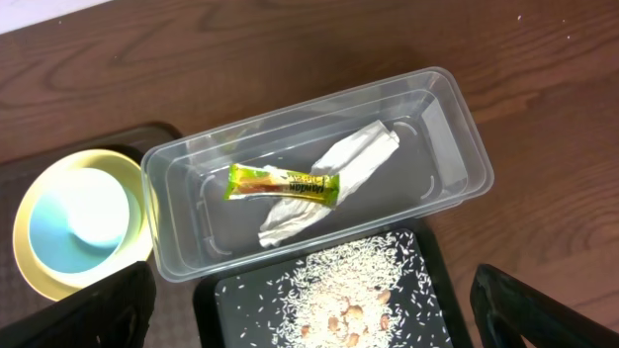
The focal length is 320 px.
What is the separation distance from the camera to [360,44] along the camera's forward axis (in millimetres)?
436

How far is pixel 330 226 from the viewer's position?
380mm

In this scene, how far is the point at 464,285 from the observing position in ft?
1.190

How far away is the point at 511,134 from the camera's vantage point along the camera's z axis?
39.5cm

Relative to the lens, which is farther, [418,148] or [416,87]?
[418,148]

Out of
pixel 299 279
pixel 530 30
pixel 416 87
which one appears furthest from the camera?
pixel 530 30

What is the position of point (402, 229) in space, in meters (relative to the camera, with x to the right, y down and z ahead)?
(0.110, 0.066, 0.378)

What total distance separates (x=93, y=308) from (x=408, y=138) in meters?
0.372

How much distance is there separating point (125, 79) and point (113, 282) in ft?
1.506

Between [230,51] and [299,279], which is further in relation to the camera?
[230,51]

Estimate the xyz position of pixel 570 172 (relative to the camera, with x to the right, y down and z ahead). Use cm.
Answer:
(31.2, -0.2, 38.1)

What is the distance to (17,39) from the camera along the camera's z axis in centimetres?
47.9

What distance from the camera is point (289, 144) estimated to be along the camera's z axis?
1.284 feet

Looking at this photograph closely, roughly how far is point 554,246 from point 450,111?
20.8 centimetres

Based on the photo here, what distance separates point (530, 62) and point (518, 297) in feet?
1.472

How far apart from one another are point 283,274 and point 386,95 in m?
0.233

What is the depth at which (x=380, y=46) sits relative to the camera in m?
0.433

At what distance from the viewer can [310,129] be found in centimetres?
36.8

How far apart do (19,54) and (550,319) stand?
66.4cm

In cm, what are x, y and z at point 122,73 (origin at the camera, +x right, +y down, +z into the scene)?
(-26.7, -14.3, 45.3)

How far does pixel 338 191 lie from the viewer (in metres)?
0.363

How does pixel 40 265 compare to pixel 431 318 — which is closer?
pixel 431 318

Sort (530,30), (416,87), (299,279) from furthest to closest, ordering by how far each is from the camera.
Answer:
(530,30)
(299,279)
(416,87)
